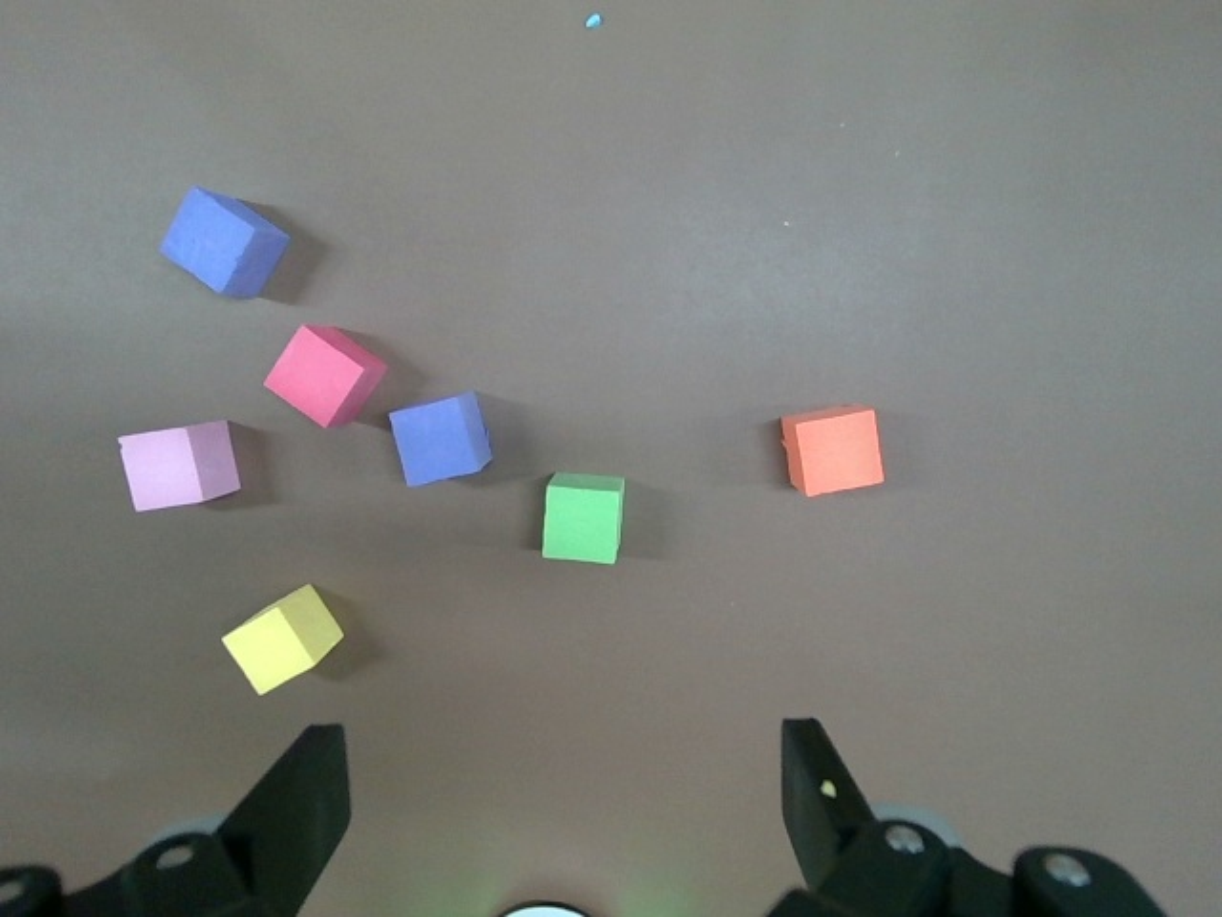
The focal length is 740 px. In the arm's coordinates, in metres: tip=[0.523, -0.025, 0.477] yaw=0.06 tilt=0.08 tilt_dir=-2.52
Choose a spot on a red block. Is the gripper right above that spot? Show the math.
Red block: at (833, 453)
Spot straight below the gripper: (632, 444)
Error right in the picture ≈ 0.156 m
Error up in the picture ≈ 0.001 m
Picture right, in the arm's axes = (cos(yaw), sin(yaw)) = (cos(0.06), sin(0.06)) = (0.998, 0.060)
Picture up, in the arm's axes = (-sin(yaw), cos(yaw)) = (-0.060, 0.998)
Move = error right × picture right + error up × picture up = 0.156 × (0.998, 0.060) + 0.001 × (-0.060, 0.998) = (0.156, 0.010) m
Goal = tip + move = (0.523, -0.025) + (0.156, 0.010) = (0.679, -0.015) m
Distance to move = √(0.156² + 0.010²) = 0.156 m
Lined up (within 0.02 m)? 0.156 ≥ 0.02, so no
